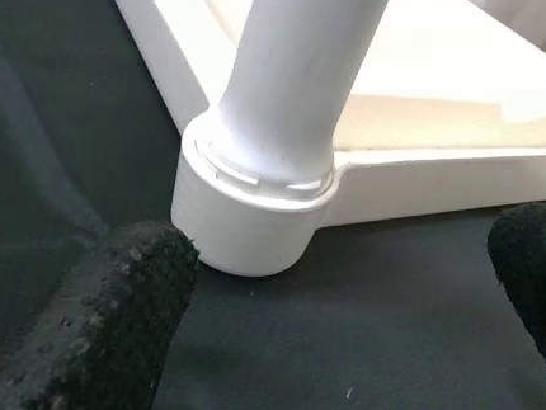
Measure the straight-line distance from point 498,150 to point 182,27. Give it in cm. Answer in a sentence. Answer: The Euclidean distance from point 498,150 to point 182,27 measures 15.6 centimeters.
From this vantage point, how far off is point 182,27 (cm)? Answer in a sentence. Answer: Along the camera's viewing axis, point 182,27 is 22.1 centimeters out.
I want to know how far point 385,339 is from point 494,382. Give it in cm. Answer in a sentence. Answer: The actual distance between point 385,339 and point 494,382 is close to 4.2 centimeters.
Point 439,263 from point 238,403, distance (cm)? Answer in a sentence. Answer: Point 238,403 lies at a distance from point 439,263 of about 11.1 centimeters.
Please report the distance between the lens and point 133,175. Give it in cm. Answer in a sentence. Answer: In camera coordinates, point 133,175 has a depth of 19.2 centimeters.
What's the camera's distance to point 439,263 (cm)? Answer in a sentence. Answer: Point 439,263 is at a depth of 21.4 centimeters.
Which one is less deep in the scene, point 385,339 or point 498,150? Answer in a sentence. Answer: Of the two, point 385,339 and point 498,150, the one nearest the camera is point 385,339.
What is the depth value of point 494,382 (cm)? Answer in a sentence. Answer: Point 494,382 appears at a camera distance of 17.5 centimeters.
